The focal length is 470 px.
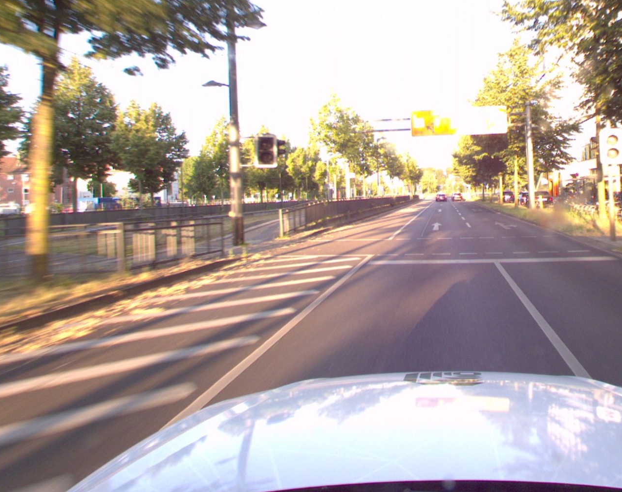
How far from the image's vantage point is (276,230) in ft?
64.4

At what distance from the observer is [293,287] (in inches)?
327

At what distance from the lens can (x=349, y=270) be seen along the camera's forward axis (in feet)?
31.4

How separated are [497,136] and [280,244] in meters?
26.0

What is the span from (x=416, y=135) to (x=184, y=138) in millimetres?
30234

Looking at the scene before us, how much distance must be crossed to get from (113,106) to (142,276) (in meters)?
37.0

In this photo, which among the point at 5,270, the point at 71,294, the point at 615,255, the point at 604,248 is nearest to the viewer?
the point at 71,294

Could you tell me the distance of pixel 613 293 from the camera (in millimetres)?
6140

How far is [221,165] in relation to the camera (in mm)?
39003

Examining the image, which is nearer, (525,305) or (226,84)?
(525,305)

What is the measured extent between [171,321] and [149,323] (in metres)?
0.26

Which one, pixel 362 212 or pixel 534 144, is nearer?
pixel 362 212

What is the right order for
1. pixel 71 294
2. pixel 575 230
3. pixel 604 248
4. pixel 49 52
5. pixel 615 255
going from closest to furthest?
1. pixel 49 52
2. pixel 71 294
3. pixel 615 255
4. pixel 604 248
5. pixel 575 230

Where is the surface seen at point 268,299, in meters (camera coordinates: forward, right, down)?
(7.46, -0.51, 0.74)

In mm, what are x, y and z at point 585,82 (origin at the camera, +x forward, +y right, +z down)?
(13789, 9111, -5363)

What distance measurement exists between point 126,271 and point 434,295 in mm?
5631

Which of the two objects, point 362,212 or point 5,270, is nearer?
point 5,270

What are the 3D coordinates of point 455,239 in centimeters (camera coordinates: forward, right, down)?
(1441, 457, -14)

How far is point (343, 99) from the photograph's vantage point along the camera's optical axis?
26786 mm

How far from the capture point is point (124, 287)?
333 inches

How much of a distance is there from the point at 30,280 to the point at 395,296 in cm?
619

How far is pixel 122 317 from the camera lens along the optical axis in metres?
7.03

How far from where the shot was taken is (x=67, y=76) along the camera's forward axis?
9279 millimetres
